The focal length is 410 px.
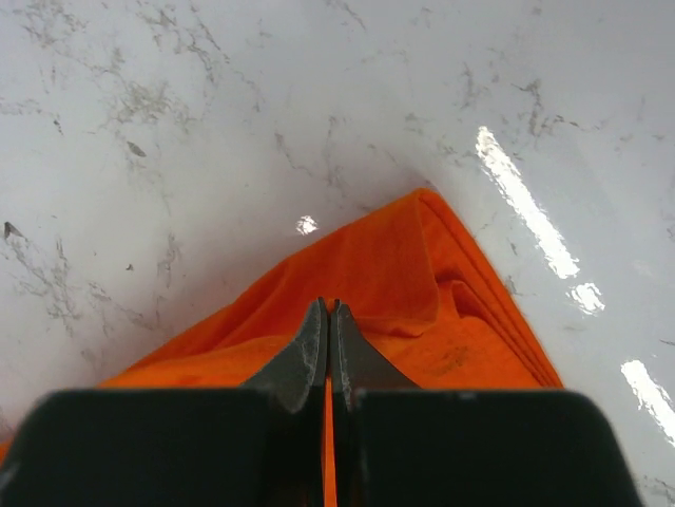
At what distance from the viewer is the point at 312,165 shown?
0.726 ft

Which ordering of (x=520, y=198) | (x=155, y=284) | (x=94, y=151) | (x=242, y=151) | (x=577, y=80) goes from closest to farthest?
(x=577, y=80) → (x=520, y=198) → (x=242, y=151) → (x=94, y=151) → (x=155, y=284)

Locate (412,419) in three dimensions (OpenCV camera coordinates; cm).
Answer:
(0.6, 1.3, 3.2)

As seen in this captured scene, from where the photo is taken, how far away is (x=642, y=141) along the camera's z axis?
0.181 meters

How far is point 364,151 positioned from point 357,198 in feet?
0.081

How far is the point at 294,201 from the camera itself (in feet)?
0.758

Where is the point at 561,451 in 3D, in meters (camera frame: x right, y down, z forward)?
(0.017, 0.015, 0.031)

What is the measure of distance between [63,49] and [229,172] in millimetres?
118

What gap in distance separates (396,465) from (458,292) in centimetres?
19.5

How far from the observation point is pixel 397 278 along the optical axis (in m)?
0.217

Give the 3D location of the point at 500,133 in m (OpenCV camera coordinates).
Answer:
(0.078, -0.057, 0.193)

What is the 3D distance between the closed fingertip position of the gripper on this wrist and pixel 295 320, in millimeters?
100

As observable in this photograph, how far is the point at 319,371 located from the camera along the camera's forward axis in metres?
0.086

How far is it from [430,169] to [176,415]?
0.193m

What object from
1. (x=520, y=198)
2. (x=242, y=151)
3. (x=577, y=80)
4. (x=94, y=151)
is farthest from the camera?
(x=94, y=151)

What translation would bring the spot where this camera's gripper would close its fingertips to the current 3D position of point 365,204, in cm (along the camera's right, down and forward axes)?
(1.8, -4.8, 7.3)

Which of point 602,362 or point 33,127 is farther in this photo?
point 33,127

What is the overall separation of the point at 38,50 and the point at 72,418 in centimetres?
28.6

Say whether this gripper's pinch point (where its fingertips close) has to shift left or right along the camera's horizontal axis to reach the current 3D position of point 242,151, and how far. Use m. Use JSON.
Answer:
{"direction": "left", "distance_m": 0.050}

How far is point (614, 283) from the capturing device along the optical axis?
204 millimetres

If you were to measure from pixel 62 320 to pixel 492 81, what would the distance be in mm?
331

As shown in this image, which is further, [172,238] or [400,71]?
[172,238]

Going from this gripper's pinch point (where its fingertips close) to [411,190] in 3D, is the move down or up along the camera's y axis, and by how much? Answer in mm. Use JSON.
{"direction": "up", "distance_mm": 54}

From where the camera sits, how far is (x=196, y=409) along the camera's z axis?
0.033m

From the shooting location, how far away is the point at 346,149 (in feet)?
0.702

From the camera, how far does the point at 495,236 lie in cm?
21.1

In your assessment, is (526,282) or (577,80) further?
(526,282)
